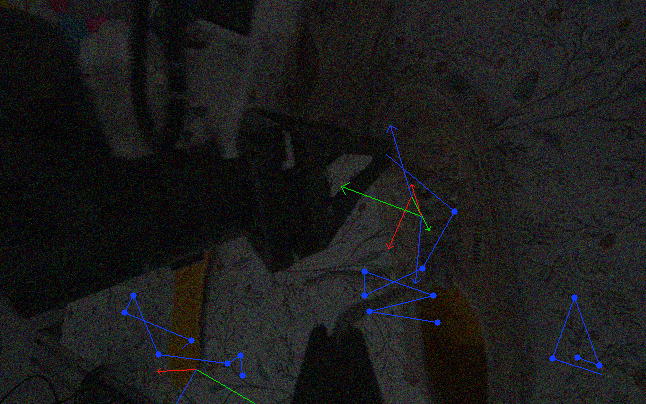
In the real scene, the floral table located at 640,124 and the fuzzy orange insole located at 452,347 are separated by 19.8 centimetres, point to point.
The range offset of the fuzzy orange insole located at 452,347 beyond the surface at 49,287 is 8.1 centimetres.
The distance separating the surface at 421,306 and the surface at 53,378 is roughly 69.2 centimetres.
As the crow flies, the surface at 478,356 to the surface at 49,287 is 23.6 centimetres.
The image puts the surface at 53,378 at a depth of 63.2 centimetres.
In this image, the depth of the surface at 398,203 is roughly 26.5 centimetres.
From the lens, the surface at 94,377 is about 53.8 centimetres away.
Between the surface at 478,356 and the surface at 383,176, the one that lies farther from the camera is the surface at 383,176.
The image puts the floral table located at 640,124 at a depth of 22.4 centimetres.
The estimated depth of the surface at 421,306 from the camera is 23.6 centimetres.
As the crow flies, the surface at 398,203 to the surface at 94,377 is 53.4 centimetres.
